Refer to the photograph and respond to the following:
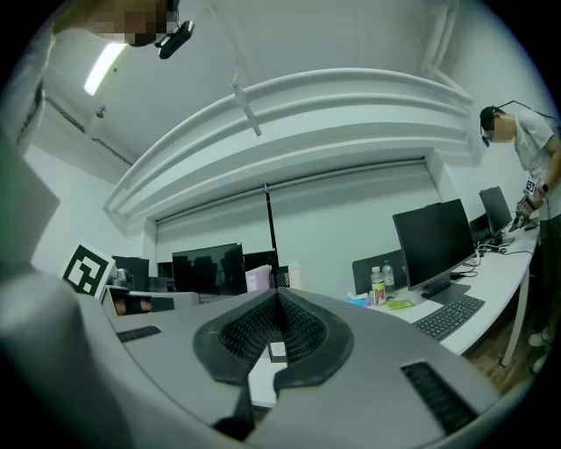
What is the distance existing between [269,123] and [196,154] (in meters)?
0.747

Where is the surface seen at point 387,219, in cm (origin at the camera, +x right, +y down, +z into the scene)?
(91.5, -2.7, 92.8)

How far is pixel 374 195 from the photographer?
0.996m

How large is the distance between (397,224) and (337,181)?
29.96 inches

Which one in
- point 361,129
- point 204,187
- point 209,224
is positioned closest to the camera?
point 361,129

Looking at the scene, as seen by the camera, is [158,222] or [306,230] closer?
[306,230]

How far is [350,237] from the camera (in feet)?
3.218

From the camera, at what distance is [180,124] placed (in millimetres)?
677

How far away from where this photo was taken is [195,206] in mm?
1370

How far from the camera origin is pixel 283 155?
3.529 ft

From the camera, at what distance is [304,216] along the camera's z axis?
3.630 feet

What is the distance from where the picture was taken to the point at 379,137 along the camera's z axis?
0.926 metres

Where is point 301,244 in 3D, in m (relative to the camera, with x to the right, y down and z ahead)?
(0.188, 0.175, 1.062)

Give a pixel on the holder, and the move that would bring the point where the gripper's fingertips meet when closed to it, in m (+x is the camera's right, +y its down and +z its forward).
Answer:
(281,279), offset (0.021, 0.219, 0.500)

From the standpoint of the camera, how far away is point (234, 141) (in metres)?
0.996

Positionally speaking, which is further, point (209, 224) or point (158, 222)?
point (158, 222)

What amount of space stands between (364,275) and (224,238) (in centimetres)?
118.7

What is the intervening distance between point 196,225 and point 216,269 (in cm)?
87.6
